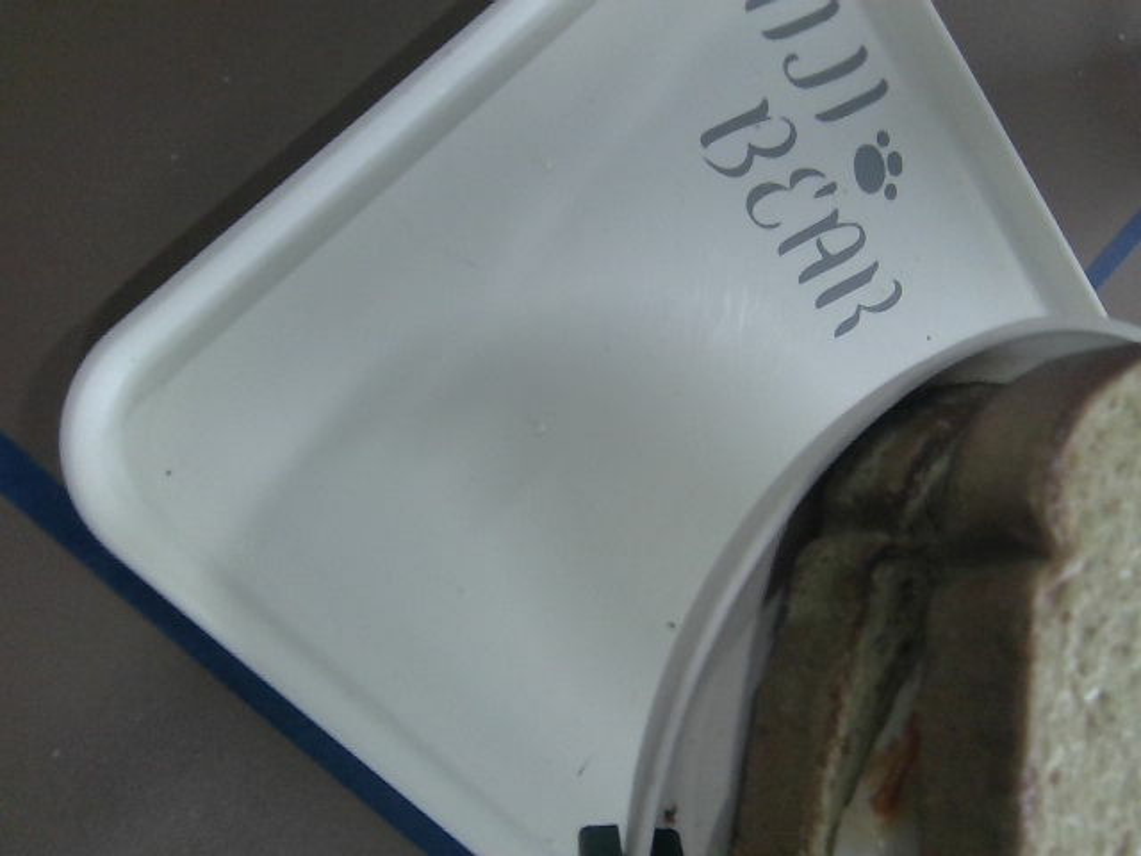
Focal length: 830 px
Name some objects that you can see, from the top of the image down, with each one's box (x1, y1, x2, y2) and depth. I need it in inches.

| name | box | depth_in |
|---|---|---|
| white plastic tray | [62, 0, 1132, 856] | 8.7 |
| sandwich | [733, 346, 1141, 856] | 5.0 |

